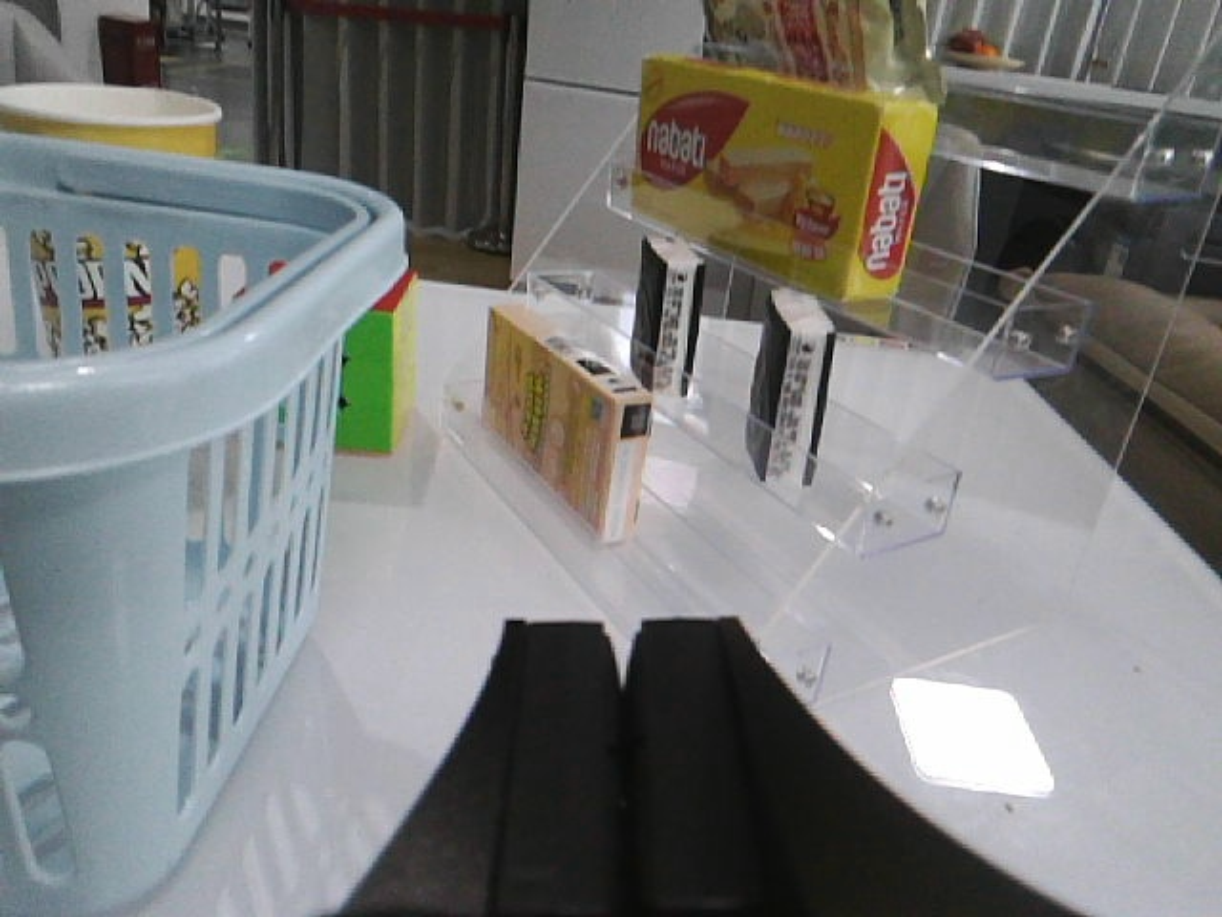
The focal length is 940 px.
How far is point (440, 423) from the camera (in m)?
0.62
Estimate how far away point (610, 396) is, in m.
0.47
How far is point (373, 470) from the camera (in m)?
0.55
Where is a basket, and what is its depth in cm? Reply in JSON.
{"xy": [167, 457], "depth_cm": 21.0}
